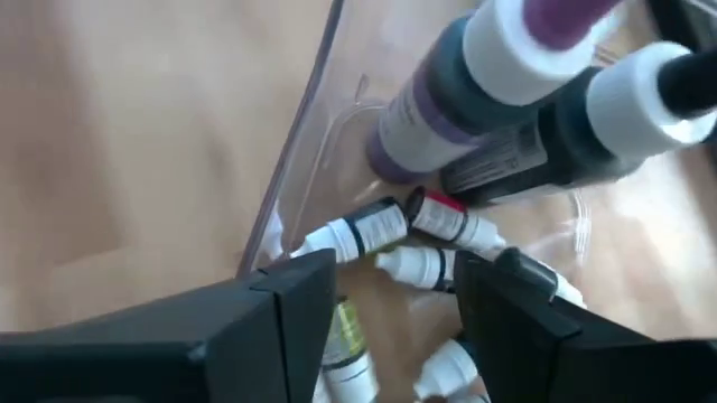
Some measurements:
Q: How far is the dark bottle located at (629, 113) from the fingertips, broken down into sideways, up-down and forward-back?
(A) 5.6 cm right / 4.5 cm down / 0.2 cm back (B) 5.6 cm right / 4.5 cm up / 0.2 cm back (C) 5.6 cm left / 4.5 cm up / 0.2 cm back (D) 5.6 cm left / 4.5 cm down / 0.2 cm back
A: (B) 5.6 cm right / 4.5 cm up / 0.2 cm back
